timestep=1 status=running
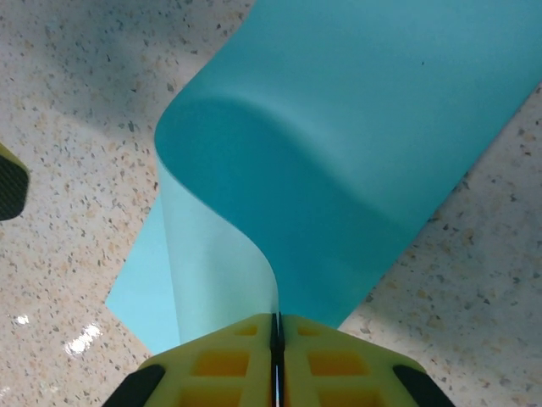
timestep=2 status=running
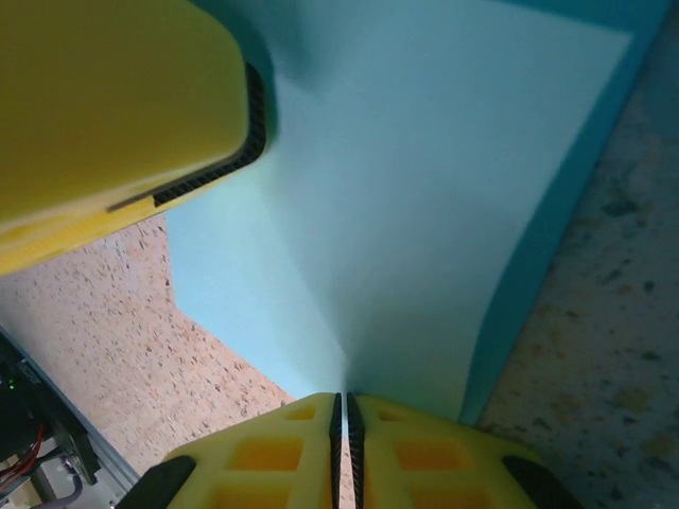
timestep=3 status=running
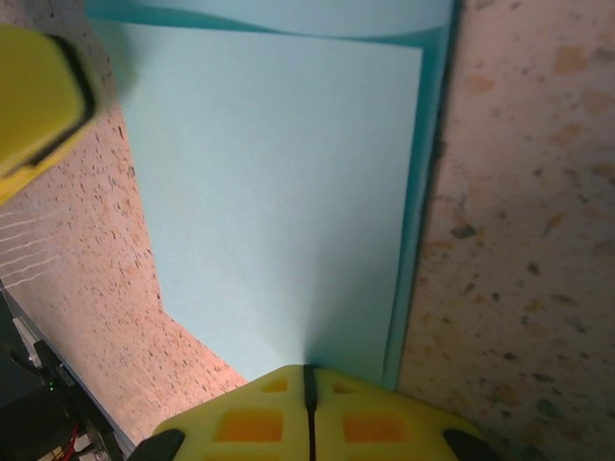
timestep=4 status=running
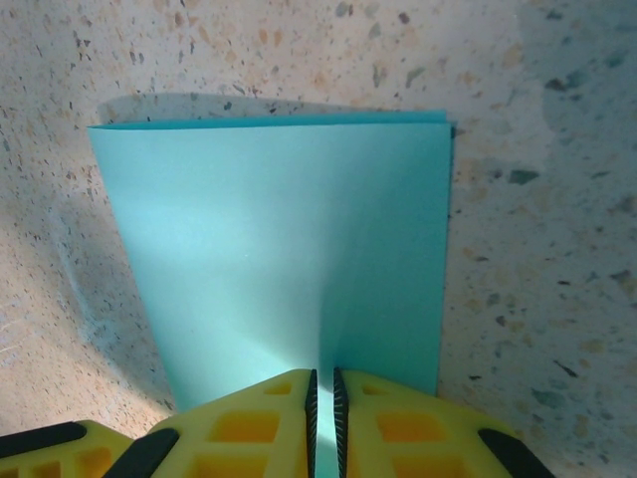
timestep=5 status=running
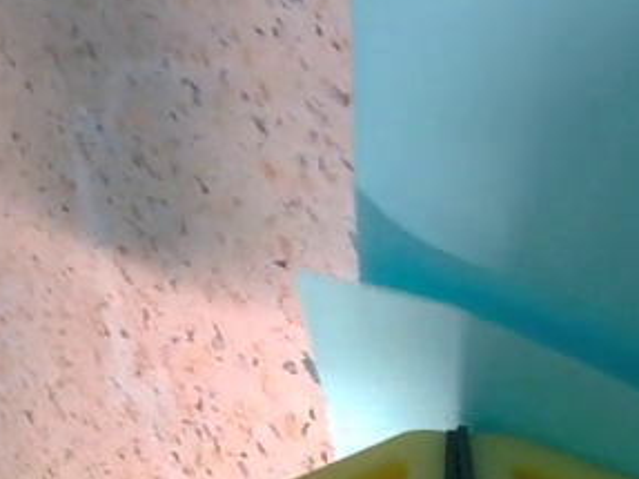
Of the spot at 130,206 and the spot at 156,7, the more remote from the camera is the spot at 130,206.
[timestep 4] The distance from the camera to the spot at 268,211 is 85 millimetres.
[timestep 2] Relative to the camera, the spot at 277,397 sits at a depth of 114 millimetres.
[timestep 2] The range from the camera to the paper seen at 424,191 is 62 millimetres.
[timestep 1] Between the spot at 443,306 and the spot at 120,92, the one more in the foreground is the spot at 443,306.
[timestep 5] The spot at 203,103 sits 135 millimetres from the camera.
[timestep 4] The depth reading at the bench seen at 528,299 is 62 millimetres.
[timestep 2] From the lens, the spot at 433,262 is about 65 millimetres away.
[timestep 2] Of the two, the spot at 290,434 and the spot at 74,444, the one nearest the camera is the spot at 290,434.
